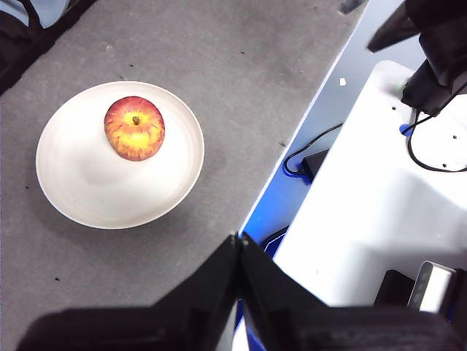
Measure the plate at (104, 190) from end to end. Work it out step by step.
True size: about 20.1 cm
Edges: (36, 155), (203, 155)
Size in pixels = 203 - 36 = 167 px
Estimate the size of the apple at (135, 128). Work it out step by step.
True size: about 7.9 cm
Edges: (120, 99), (149, 156)
Size in pixels = sqrt((149 - 120)^2 + (156 - 99)^2) = 64 px
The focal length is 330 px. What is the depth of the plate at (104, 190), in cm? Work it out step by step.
Depth = focal length * true size / size in pixels = 330 * 20.1 / 167 = 39.7 cm
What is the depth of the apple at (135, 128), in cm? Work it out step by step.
Depth = focal length * true size / size in pixels = 330 * 7.9 / 64 = 40.7 cm
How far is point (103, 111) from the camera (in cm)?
45.2
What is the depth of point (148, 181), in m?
0.42
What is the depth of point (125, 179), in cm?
42.4
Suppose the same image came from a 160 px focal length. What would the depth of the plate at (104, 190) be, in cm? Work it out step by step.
Depth = focal length * true size / size in pixels = 160 * 20.1 / 167 = 19.3 cm
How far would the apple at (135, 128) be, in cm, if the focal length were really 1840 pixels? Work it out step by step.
Depth = focal length * true size / size in pixels = 1840 * 7.9 / 64 = 227.1 cm
